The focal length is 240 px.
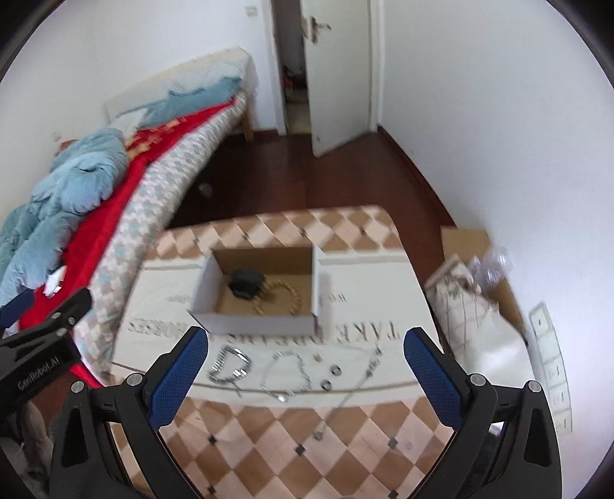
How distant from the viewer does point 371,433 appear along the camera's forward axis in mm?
240

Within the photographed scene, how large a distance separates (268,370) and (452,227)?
110.7 centimetres

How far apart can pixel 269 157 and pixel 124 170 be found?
1.185m

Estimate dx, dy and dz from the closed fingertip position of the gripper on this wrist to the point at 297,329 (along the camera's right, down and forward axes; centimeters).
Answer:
(-1.3, 5.7, 18.8)

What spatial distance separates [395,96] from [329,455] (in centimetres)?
203.7

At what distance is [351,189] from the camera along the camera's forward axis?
4.401 feet

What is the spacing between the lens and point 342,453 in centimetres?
22.6

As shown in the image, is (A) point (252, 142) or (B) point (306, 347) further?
(A) point (252, 142)

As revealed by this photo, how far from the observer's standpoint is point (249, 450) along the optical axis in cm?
23.2

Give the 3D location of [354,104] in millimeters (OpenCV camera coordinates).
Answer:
(400, -1283, 1606)

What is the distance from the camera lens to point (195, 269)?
438 millimetres

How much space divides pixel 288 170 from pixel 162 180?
982 millimetres

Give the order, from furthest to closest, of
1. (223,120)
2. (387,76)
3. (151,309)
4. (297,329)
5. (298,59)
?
(298,59)
(387,76)
(223,120)
(151,309)
(297,329)

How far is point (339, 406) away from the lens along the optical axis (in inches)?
10.62

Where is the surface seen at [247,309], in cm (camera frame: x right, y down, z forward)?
(-9.5, 7.9, 37.4)

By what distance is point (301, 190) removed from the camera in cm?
135.7

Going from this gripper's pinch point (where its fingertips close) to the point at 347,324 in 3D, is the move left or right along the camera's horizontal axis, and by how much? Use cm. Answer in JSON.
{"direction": "right", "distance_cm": 6.2}

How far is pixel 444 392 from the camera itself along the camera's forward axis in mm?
66

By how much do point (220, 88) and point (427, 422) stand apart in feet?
6.754

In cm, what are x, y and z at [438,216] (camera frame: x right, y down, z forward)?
(73.2, -24.8, 114.9)

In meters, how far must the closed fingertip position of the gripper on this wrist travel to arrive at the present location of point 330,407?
0.213

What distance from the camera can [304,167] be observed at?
1540mm

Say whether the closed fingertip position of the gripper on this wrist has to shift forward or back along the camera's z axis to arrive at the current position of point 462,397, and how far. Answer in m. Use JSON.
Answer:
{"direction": "back", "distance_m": 0.074}

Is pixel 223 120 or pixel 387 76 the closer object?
pixel 223 120

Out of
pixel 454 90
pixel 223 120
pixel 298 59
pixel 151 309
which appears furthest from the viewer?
pixel 298 59

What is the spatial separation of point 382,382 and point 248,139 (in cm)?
220.2

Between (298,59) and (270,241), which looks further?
(298,59)
